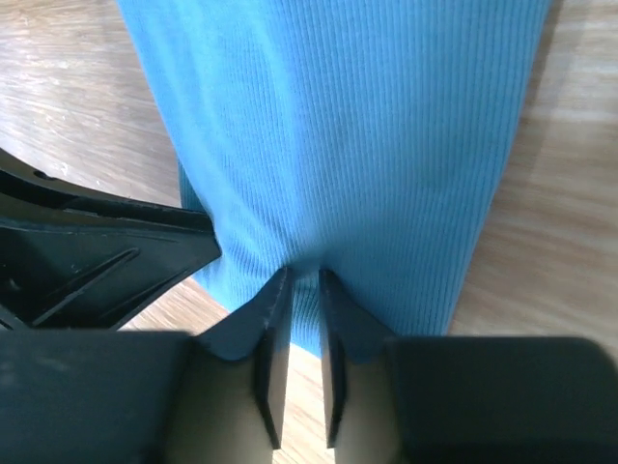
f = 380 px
<question>Which one is farther, camera-wise: point 135,142 or point 442,213? Reply in plain English.</question>
<answer>Point 135,142 is farther.</answer>
<question>Between point 197,301 and point 175,170, what's closest to the camera? Reply in plain English.</question>
<answer>Should be point 175,170.</answer>
<question>How much distance lies between point 175,170 and point 442,213, point to point in mm? Reply in plain English.</question>
<answer>I get 155 mm.</answer>
